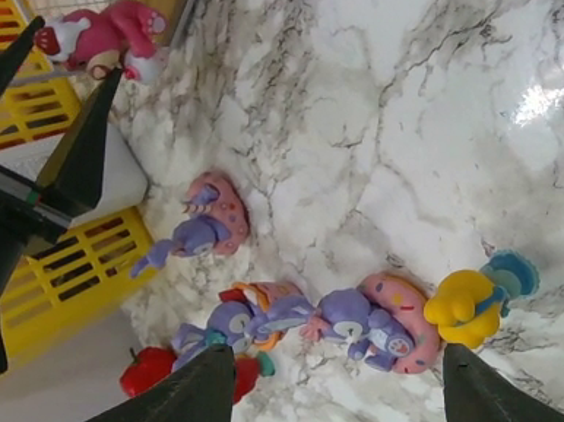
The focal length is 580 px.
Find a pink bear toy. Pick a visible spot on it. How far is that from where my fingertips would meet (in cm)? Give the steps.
Where the fingertips would meet: pixel (336, 355), depth ~ 14.9 cm
Pink bear toy: pixel (111, 38), depth ~ 29.9 cm
Ahead = object depth - fingertip depth = 29.9 - 14.9 = 15.0 cm
Right of the fingertips ~ -12.5 cm
Down from the fingertips ~ -14.6 cm
Total distance = sqrt(ahead**2 + right**2 + down**2) = sqrt(15.0**2 + (-12.5)**2 + (-14.6)**2) = 24.4 cm
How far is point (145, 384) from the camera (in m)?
0.693
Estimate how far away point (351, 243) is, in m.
0.350
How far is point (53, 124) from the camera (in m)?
0.571
